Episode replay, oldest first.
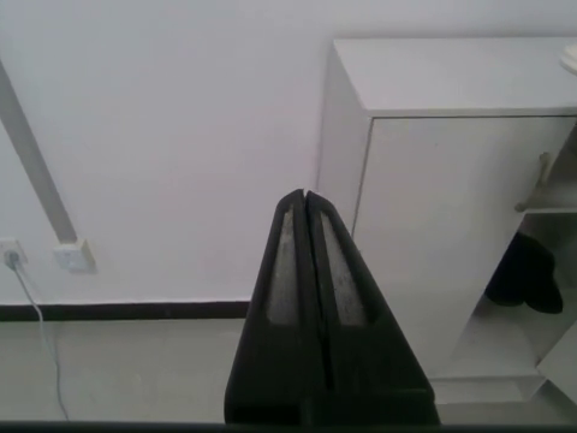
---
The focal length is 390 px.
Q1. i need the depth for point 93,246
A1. 88.0 cm

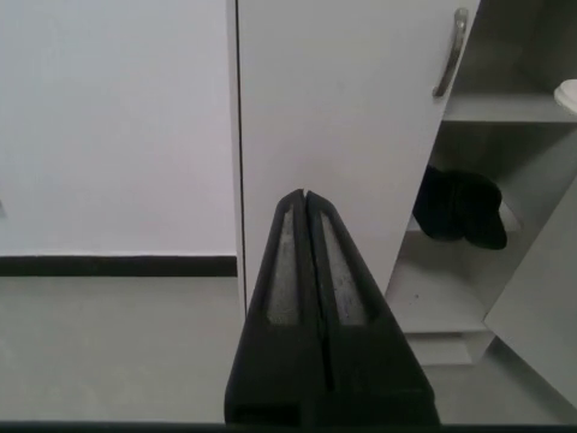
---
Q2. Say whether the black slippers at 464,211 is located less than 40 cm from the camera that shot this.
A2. no

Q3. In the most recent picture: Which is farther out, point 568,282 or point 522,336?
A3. point 522,336

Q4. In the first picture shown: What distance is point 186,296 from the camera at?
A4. 101.1 cm

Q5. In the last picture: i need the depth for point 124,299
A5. 91.4 cm

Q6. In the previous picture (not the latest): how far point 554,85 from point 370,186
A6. 24.8 cm

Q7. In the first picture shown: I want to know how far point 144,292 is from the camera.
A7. 99.6 cm

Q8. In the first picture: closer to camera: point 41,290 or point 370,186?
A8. point 370,186

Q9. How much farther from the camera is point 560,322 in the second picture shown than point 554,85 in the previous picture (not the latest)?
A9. 15.2 cm

